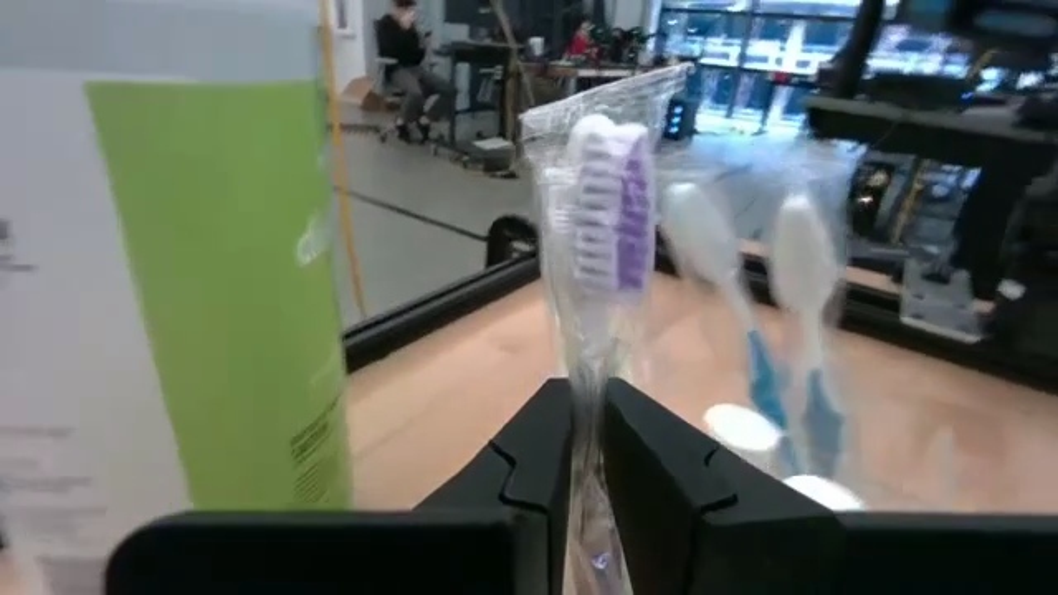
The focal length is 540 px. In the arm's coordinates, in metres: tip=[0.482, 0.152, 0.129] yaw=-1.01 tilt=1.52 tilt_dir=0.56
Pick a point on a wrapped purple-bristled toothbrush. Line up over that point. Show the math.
Wrapped purple-bristled toothbrush: pixel (607, 184)
Where the gripper would land: (582, 396)
Gap right in the picture ~ 0.000 m
Gap up in the picture ~ 0.009 m
Picture right, in the arm's axes = (cos(yaw), sin(yaw)) = (cos(-1.01), sin(-1.01)) = (0.532, -0.847)
Picture up, in the arm's axes = (-sin(yaw), cos(yaw)) = (0.847, 0.532)
Move = gap right * picture right + gap up * picture up = 0.000 * (0.532, -0.847) + 0.009 * (0.847, 0.532) = (0.008, 0.005) m
Target = tip + move = (0.482, 0.152) + (0.008, 0.005) = (0.490, 0.157) m
Length of the move = sqrt(0.008**2 + 0.005**2) = 0.009 m
Lined up to begin with (within 0.02 m)? 0.009 < 0.02, so yes
